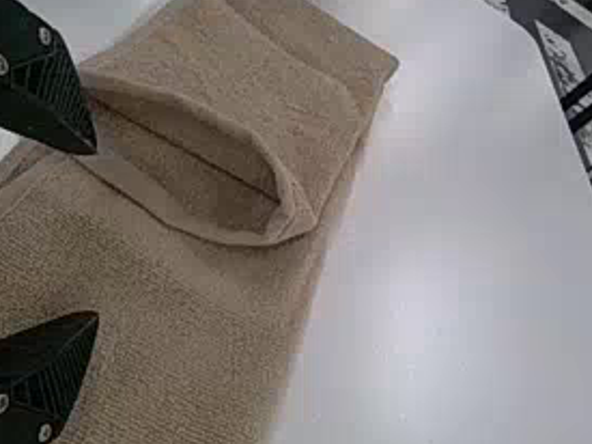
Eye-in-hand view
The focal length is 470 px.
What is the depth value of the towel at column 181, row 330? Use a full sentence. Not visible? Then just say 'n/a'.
The scene depth at the towel at column 181, row 330 is 21.2 cm.
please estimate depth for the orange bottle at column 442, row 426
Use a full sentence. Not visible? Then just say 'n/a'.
n/a
